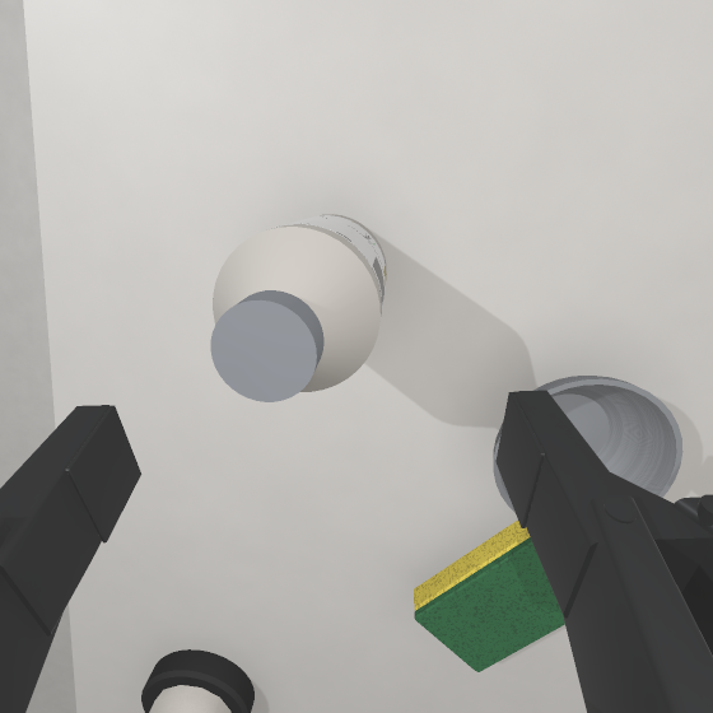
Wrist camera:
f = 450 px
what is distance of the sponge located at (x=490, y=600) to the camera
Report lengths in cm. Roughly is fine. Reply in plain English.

Measured from the camera, the sponge located at (x=490, y=600) is 29 cm away.

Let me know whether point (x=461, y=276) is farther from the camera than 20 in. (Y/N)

N.

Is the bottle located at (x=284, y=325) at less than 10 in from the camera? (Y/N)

Y.

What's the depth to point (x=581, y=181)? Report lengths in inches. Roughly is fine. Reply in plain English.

The estimated depth of point (x=581, y=181) from the camera is 9 in.

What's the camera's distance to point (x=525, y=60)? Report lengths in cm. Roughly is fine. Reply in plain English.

From where the picture was taken, point (x=525, y=60) is about 21 cm away.

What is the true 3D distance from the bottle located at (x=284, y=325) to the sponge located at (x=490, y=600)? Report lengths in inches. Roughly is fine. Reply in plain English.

The actual distance between the bottle located at (x=284, y=325) and the sponge located at (x=490, y=600) is close to 10 in.

